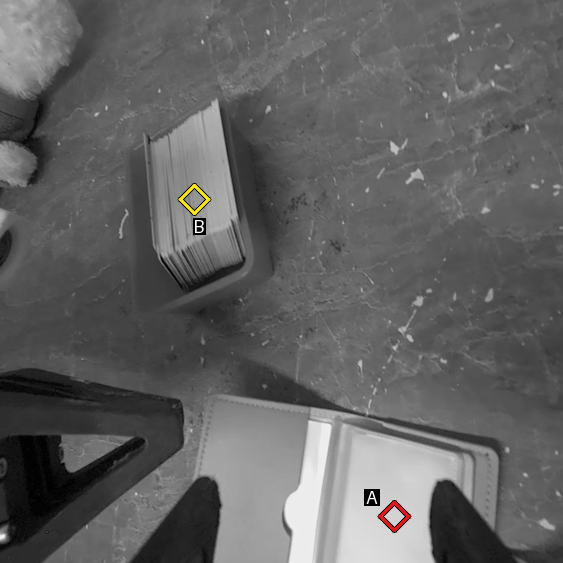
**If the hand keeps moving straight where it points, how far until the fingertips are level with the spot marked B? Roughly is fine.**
18 cm

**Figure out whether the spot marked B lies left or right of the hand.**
left

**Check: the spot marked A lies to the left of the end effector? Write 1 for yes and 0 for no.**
0

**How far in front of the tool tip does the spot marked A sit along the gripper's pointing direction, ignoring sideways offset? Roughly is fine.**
6 cm

